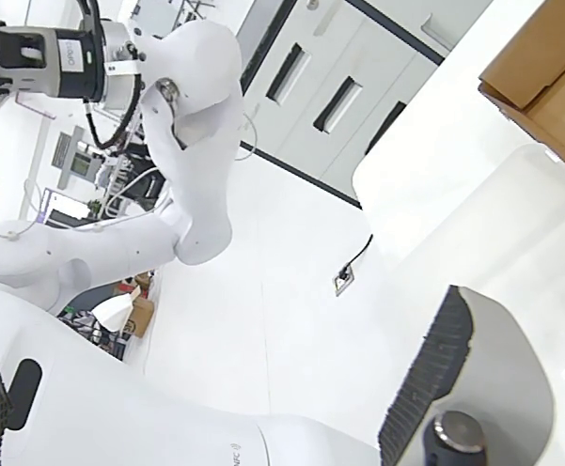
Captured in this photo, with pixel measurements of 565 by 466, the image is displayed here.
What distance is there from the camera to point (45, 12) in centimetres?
477.0

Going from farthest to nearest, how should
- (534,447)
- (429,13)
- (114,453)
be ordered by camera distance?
(429,13)
(114,453)
(534,447)

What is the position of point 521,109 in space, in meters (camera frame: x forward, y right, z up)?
(0.579, 0.273, 0.142)

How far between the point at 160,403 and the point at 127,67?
0.330 metres

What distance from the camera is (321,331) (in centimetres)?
231.8

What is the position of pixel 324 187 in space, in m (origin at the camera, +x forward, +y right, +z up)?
(1.089, 0.081, 0.101)

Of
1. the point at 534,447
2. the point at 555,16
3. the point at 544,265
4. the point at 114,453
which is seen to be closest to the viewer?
the point at 534,447

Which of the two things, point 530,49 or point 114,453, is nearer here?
point 114,453

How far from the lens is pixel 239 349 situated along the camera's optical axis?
120.55 inches

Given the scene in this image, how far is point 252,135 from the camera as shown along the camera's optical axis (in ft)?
3.210

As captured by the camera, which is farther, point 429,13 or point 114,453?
point 429,13

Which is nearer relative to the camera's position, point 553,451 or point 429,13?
point 553,451

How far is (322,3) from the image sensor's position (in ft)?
2.880

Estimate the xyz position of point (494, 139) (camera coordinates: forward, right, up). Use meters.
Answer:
(0.616, 0.259, 0.115)

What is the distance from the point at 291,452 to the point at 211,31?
1.428 ft

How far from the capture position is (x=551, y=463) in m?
0.371

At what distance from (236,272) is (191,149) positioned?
325.4cm

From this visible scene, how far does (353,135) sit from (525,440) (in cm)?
99.2

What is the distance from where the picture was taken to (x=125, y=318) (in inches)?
197.65

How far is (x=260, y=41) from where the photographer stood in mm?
902

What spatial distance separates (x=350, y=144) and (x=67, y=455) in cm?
85.6

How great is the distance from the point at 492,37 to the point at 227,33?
442mm

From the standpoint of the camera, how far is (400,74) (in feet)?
3.257
